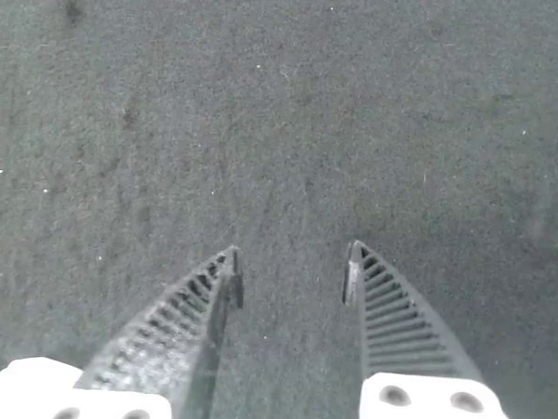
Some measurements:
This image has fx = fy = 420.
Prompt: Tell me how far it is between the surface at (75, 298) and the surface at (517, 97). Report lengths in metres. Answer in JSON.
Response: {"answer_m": 0.212}

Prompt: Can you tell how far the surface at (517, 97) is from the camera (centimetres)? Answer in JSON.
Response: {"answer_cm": 18.2}

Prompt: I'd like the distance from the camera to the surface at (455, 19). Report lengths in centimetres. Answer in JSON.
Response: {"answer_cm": 19.6}

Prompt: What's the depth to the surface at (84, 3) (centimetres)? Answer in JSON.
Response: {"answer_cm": 23.0}

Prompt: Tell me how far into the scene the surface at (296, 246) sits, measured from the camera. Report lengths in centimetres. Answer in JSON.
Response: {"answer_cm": 17.9}

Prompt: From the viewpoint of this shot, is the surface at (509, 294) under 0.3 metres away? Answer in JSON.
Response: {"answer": true}

